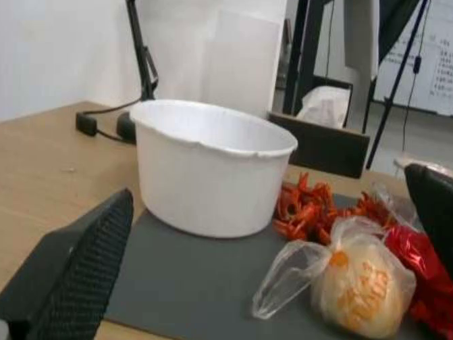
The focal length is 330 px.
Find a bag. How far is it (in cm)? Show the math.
Location: (362, 288)
Edge pixels: (274, 261), (415, 287)
Apparent size = sqrt((415 - 274)^2 + (287 - 261)^2) = 143 px
True size: about 12.4 cm
Depth = focal length * true size / apparent size = 330 * 12.4 / 143 = 28.6 cm
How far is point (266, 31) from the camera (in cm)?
74.1
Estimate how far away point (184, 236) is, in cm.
37.4
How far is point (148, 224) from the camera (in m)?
0.38
